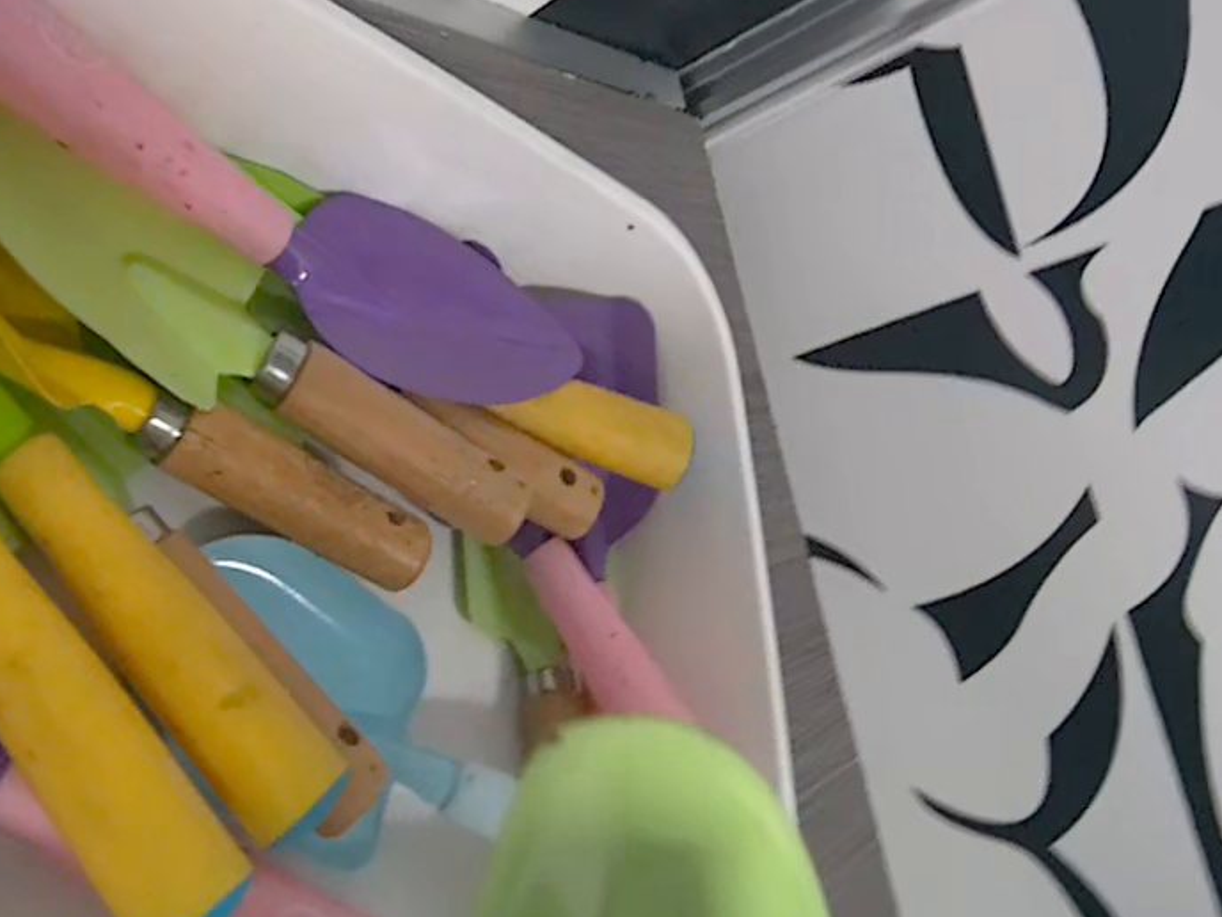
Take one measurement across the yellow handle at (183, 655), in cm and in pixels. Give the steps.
Actual size ~ 9.6 cm
Edge pixels: (18, 448), (311, 815)
Size in the image = sqrt((311 - 18)**2 + (815 - 448)**2) = 470 px
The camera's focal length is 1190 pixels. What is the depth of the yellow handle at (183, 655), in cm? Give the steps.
Depth = focal length * actual size / size in the image = 1190 * 9.6 / 470 = 24.3 cm
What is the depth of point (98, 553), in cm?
25.3
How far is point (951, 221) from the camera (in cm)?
63.4
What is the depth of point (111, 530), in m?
0.256
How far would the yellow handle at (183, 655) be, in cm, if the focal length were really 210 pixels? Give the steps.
Depth = focal length * actual size / size in the image = 210 * 9.6 / 470 = 4.3 cm
